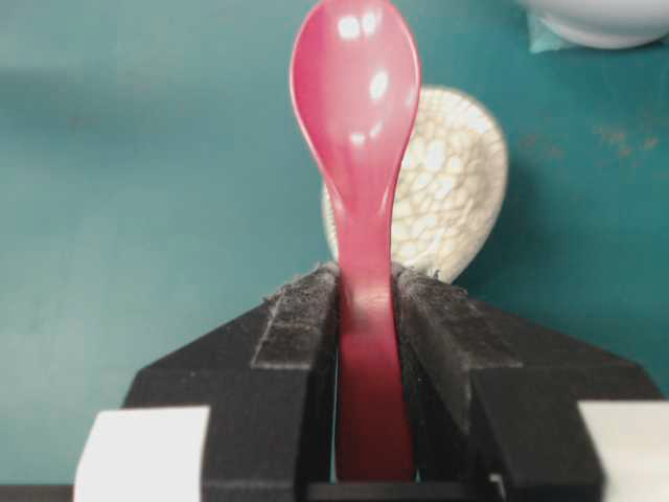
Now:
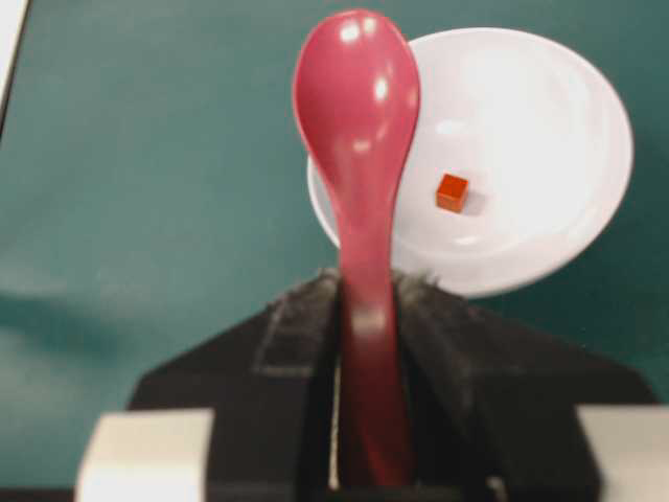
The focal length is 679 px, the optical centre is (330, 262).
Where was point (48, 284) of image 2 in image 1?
[76, 56]
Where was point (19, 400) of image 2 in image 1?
[24, 179]
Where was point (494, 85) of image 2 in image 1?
out of view
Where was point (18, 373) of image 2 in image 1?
[26, 150]
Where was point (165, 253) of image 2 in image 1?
[233, 28]
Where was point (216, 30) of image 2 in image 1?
out of view
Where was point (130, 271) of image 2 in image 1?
[185, 45]
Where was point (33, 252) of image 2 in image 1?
[60, 22]
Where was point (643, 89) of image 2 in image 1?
out of view
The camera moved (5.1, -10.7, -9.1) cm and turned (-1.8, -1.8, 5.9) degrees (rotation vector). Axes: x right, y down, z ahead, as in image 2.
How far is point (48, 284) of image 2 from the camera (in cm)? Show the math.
Match in image 1: (76, 56)
Lens distortion: small
Without the rotation = (76, 56) rotated by (1.8, 1.8, -5.9) degrees = (77, 61)
Disparity in y = 61 - 284 = -223 px
Pixels from centre = 61 - 262 = -201 px
Depth = (focal length * move down - pixels from centre * move ahead) / disparity = (679 * (-10.7) - (-201) * (-9.1)) / (-223) = (-7265.3 - 1829.1) / (-223) = -9094.4 / (-223) = 40.8 cm
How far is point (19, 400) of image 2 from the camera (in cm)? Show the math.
Match in image 1: (24, 179)
Lens distortion: small
Without the rotation = (24, 179) rotated by (1.8, 1.8, -5.9) degrees = (40, 189)
Disparity in y = 189 - 400 = -211 px
Pixels from centre = 189 - 262 = -73 px
Depth = (focal length * move down - pixels from centre * move ahead) / disparity = (679 * (-10.7) - (-73) * (-9.1)) / (-211) = (-7265.3 - 664.3) / (-211) = -7929.6 / (-211) = 37.6 cm
